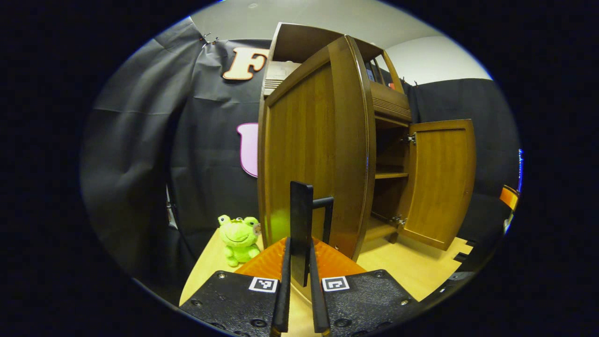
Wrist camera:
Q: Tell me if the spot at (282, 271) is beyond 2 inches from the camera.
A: Yes.
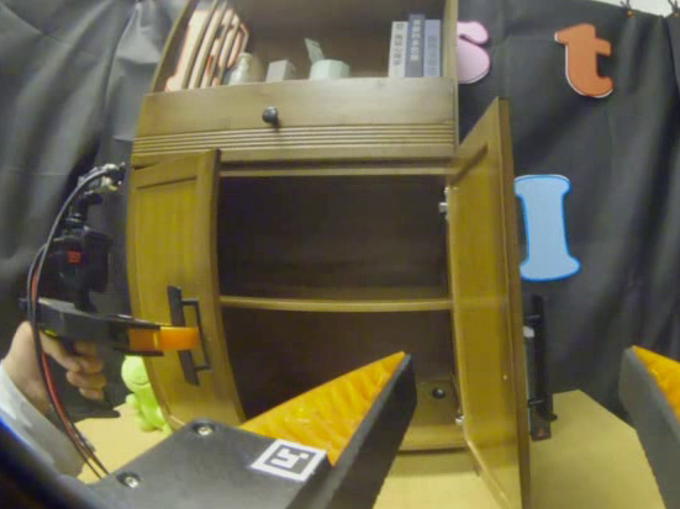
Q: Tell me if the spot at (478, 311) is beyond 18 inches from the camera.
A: No.
